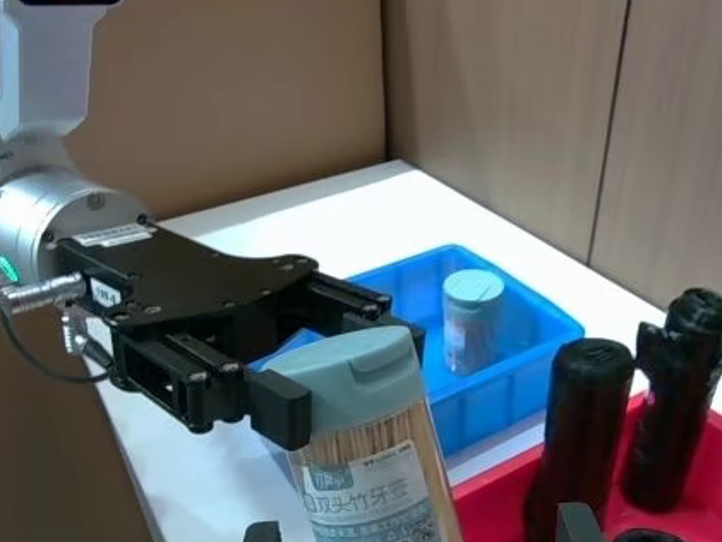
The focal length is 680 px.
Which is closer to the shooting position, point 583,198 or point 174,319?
point 174,319

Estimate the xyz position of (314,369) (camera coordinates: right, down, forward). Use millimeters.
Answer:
(-13, 29, 194)

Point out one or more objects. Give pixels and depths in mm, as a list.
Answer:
- jar [371,477]: 195 mm

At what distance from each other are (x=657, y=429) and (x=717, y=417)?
0.050 m

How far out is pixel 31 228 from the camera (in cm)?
28.5

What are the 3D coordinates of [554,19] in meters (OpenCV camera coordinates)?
(0.192, -0.248, 0.675)

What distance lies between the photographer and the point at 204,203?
2.932 feet

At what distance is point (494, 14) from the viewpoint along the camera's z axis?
0.746 m

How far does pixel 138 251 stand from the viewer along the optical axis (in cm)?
27.5

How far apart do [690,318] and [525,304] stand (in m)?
0.190

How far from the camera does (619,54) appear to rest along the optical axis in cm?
61.7

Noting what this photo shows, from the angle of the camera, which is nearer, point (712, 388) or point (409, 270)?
point (712, 388)

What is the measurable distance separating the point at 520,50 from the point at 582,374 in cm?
49.3

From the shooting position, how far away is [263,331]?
0.251 m

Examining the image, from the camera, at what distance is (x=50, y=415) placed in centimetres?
88.1

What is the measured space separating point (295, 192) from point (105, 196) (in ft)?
2.040

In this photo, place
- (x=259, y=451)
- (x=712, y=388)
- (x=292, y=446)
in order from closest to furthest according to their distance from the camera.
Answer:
1. (x=292, y=446)
2. (x=712, y=388)
3. (x=259, y=451)

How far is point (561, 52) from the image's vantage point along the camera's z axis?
67.7 cm
